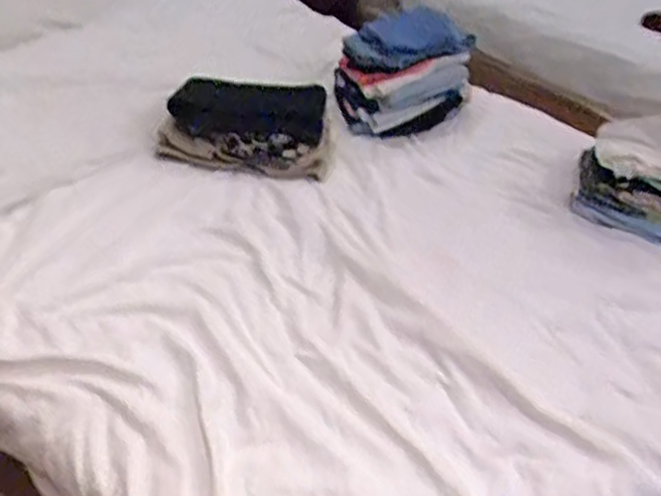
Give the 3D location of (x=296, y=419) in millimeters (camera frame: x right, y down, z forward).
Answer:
(-48, 239, 876)

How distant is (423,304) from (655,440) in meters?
0.396

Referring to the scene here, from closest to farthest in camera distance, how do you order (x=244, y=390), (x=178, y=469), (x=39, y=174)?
(x=178, y=469) < (x=244, y=390) < (x=39, y=174)

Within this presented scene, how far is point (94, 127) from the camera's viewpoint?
138.7 cm

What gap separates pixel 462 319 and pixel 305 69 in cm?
89.2

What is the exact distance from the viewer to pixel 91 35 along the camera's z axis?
1.505 m

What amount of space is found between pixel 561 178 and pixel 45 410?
108.6cm

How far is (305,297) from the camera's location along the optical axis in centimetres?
107.0

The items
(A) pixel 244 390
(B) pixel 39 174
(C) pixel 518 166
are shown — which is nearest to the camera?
(A) pixel 244 390

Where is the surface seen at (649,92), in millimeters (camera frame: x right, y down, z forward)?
(983, -479, 1938)

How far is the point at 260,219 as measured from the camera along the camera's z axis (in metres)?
1.207

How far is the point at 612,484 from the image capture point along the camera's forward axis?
2.863 feet

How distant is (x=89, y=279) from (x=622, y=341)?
0.908 meters

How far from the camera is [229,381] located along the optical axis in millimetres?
915

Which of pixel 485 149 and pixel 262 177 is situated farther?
pixel 485 149

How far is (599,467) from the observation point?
0.886 meters

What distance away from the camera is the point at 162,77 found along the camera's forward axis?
5.063 feet

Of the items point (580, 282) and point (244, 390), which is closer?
point (244, 390)

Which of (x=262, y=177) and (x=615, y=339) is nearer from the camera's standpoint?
(x=615, y=339)

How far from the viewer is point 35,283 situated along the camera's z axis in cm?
101.7

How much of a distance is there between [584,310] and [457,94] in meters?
0.627

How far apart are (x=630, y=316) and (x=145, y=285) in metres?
0.858

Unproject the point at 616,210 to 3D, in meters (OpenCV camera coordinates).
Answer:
(0.571, -0.074, 1.255)
